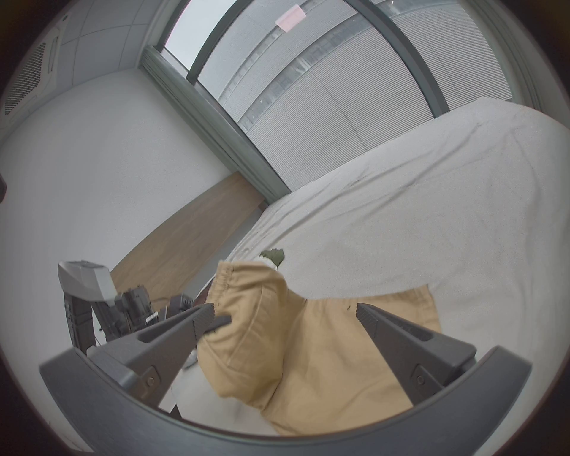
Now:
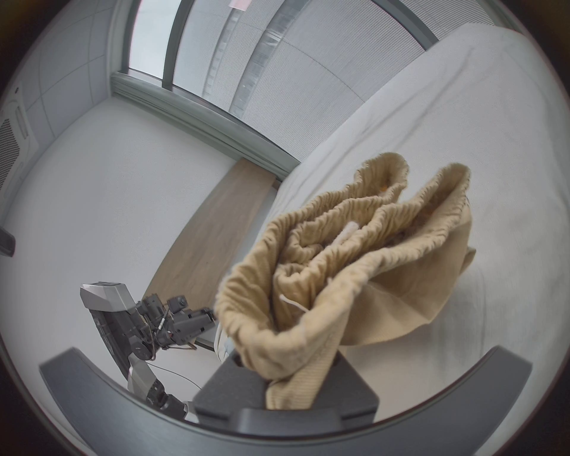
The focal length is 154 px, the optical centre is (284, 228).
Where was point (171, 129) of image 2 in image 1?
[180, 123]
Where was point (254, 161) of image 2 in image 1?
[248, 178]
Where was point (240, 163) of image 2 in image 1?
[234, 176]
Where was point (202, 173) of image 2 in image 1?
[195, 175]
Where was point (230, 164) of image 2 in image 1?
[224, 174]
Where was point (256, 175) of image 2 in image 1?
[246, 192]
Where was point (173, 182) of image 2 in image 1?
[165, 174]
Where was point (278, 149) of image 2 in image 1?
[273, 174]
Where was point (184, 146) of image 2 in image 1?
[186, 143]
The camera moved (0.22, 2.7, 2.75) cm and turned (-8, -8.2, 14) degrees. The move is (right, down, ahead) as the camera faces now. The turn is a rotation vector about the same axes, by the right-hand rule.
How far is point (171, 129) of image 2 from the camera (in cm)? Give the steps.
In image 1: (180, 123)
Lens distortion: too large to triangulate
Depth by eye ~ 113.2 cm
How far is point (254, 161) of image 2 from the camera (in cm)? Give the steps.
In image 1: (248, 178)
Lens distortion: small
Corrected for the turn = (248, 178) rotated by (8, 8.2, -14) degrees = (255, 163)
Parallax in y = 163 - 161 = 2 px, too small to triangulate
Depth by eye ~ 134.1 cm
